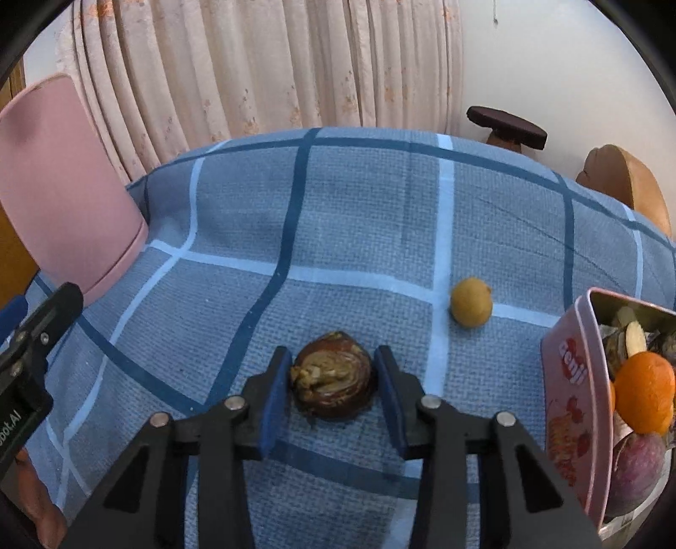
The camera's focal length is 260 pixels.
Suppose a light puff of air blows the dark brown wrinkled fruit near column 332, row 372 slightly toward the camera's right. Do the dark brown wrinkled fruit near column 332, row 372 and the small yellow fruit near column 470, row 296 end up further apart or closer together?
=> closer together
If the small yellow fruit near column 470, row 296 were pushed toward the right edge of the photo, would it get horizontally farther from the dark brown wrinkled fruit near column 332, row 372?
=> yes
